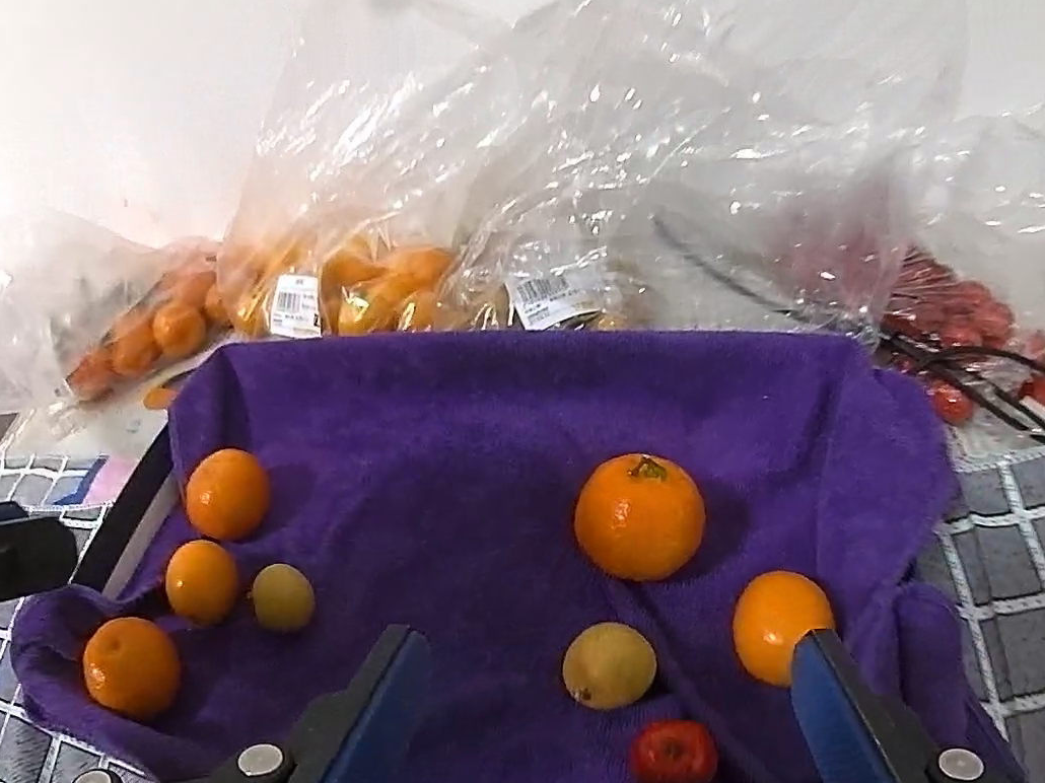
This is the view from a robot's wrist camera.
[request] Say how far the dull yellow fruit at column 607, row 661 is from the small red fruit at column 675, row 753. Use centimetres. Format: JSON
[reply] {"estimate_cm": 3.3}
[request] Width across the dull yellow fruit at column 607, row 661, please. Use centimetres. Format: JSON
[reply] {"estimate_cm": 2.7}
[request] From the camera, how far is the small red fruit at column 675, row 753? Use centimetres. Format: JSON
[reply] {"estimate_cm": 15.9}
